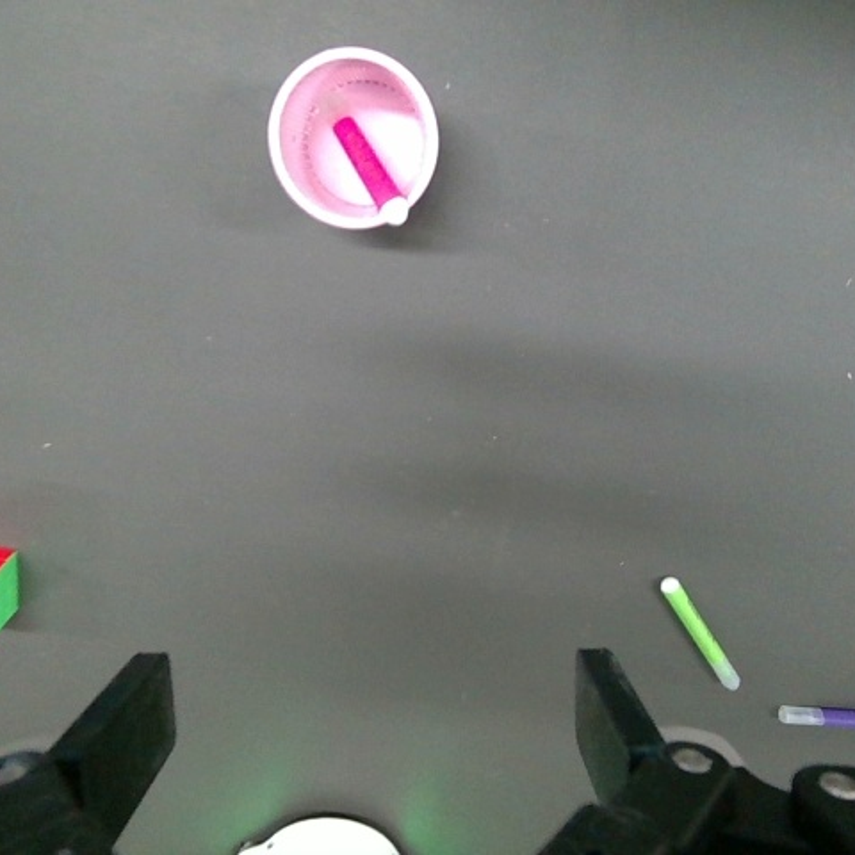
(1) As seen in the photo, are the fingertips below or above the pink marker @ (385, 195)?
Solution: below
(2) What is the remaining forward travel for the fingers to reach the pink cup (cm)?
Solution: 28.2
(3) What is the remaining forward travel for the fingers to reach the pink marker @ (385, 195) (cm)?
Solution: 23.8
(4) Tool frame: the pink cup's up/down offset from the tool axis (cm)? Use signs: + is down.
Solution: -25.5
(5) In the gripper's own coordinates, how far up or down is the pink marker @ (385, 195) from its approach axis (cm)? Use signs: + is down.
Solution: -17.7
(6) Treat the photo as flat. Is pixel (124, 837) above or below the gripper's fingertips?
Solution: below
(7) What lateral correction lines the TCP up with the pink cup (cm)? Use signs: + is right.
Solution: -2.6
